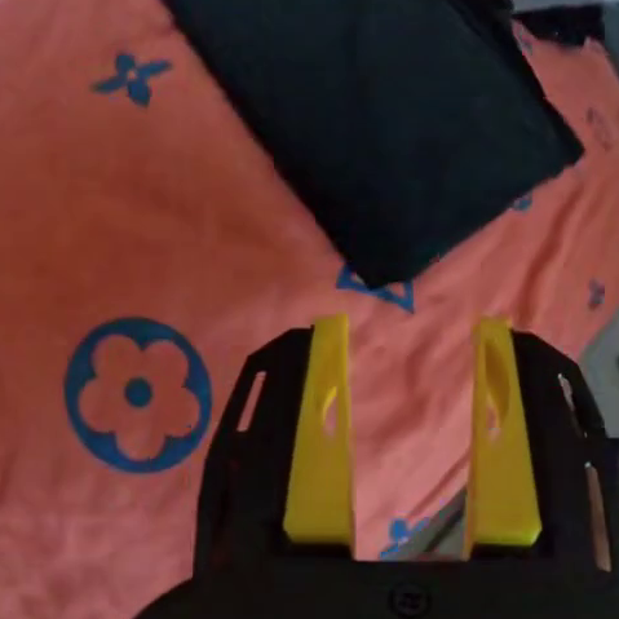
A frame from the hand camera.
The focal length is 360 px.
distance from camera to the surface at (399, 186)? No need to be exact.
=> Roughly 261 mm
Say the depth of the surface at (113, 456). No need to be exact.
=> Roughly 189 mm
Check which of the surface at (114, 512) and the surface at (597, 376) is farther from the camera.
=> The surface at (597, 376)
depth of the surface at (284, 155)
No need to be exact.
=> Roughly 248 mm
